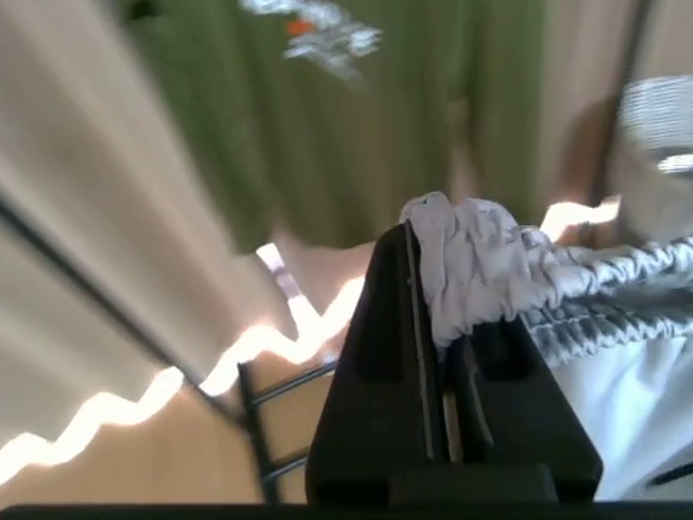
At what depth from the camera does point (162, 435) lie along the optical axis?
3.377 feet

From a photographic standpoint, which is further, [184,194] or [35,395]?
[35,395]

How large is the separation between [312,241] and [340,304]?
1.162 ft

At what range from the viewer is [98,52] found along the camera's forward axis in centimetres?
53.8

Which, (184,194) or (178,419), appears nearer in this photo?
(184,194)

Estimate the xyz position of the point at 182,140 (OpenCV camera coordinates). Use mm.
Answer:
(-209, -154, 623)

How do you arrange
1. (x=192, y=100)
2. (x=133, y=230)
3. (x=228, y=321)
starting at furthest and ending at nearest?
(x=228, y=321) > (x=133, y=230) > (x=192, y=100)

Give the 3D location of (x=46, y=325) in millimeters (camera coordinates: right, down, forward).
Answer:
(-491, 108, 816)

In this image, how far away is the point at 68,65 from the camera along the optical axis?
0.54 m

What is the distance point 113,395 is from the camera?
101.6 cm

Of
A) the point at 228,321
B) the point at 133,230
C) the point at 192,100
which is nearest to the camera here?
the point at 192,100

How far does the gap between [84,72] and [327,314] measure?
0.66 meters

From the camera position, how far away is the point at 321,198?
651mm

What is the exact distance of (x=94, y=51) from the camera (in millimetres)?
536

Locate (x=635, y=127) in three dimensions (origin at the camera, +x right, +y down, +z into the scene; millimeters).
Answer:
(498, -228, 761)

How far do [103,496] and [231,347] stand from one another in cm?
38.1

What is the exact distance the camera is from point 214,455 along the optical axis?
97.8 centimetres

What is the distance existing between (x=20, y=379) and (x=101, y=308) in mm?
250

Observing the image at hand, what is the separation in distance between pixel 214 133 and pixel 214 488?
70.0 cm

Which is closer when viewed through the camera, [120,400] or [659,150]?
[659,150]

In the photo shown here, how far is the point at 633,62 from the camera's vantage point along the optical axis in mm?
775

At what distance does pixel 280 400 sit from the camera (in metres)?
1.02

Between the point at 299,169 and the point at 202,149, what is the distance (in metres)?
0.13
